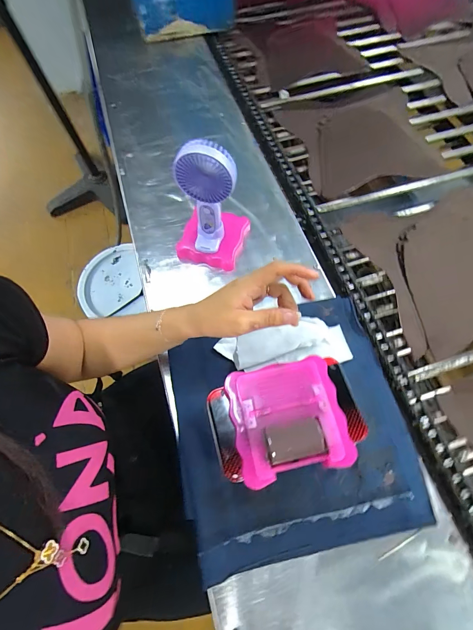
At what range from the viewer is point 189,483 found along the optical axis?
37.3 cm

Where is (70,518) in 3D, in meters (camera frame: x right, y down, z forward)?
(-0.124, 0.151, 0.223)

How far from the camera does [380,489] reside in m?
0.372

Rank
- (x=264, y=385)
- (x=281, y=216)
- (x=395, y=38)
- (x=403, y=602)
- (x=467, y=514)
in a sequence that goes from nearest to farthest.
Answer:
(x=264, y=385) → (x=403, y=602) → (x=467, y=514) → (x=281, y=216) → (x=395, y=38)

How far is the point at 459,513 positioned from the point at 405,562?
0.103m

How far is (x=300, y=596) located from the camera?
0.342 metres

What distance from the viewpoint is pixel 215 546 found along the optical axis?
0.336 metres

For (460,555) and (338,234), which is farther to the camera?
(338,234)

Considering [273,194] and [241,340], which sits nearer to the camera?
[241,340]

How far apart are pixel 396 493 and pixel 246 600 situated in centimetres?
21.5

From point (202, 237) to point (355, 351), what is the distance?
0.300 m

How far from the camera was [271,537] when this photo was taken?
1.168 feet

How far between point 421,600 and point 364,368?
0.855 feet

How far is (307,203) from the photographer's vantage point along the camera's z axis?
0.590 meters

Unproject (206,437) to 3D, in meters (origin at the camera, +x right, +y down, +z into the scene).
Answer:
(-0.040, 0.163, 0.398)

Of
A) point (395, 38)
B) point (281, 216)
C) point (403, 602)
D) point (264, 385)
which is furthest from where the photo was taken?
point (395, 38)

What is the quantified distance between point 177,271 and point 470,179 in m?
0.622

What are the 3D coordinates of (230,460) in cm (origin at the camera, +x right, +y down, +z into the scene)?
(-0.7, 15.0, 30.8)

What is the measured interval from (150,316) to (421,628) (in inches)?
17.99

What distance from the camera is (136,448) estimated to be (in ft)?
1.427

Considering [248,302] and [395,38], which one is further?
[395,38]

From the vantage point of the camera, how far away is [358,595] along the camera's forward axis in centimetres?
34.0

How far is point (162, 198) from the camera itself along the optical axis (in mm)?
564
